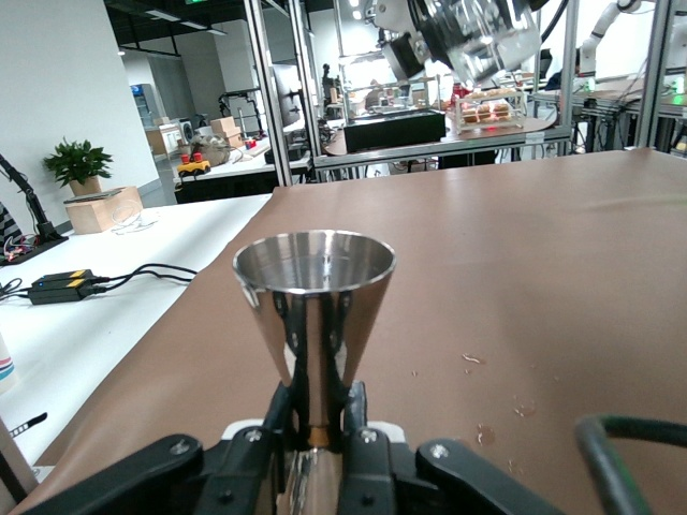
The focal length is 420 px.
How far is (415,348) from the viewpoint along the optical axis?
1.669ft

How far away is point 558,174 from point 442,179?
0.324 m

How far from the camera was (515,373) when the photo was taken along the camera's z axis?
44.3 cm

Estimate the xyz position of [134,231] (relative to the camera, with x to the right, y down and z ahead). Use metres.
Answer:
(-0.633, -0.092, 1.236)

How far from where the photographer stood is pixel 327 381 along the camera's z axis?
4.63 inches

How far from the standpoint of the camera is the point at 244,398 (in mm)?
466

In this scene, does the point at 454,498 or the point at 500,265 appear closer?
the point at 454,498

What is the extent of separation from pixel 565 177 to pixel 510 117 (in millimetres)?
1126

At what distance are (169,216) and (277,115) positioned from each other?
498 millimetres

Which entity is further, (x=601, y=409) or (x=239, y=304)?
(x=239, y=304)

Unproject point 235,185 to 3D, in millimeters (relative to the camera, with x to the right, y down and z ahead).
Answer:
(-559, -387, 2092)

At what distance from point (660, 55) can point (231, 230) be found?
131.6 cm

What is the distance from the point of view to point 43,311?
781mm

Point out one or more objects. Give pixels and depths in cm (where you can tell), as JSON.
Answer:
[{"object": "beaker", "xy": [478, 33]}, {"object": "jigger", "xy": [315, 302], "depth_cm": 10.1}]

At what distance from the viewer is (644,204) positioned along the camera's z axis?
2.797 ft

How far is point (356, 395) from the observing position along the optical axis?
151mm

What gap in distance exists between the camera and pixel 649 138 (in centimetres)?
128.6

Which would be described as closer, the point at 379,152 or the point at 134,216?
the point at 134,216
